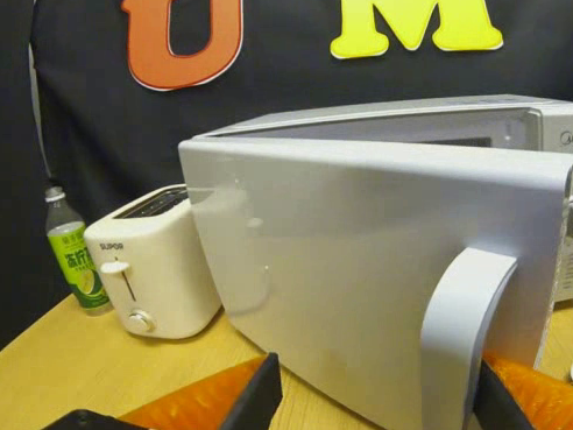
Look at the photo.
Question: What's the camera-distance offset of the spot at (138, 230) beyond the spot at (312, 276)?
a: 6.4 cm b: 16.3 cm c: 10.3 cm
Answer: b

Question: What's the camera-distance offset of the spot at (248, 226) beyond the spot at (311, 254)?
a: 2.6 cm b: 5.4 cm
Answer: b

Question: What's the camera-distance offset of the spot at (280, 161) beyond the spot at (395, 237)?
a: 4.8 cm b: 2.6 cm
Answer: a

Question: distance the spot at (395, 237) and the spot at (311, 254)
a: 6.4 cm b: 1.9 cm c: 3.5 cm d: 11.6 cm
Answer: a

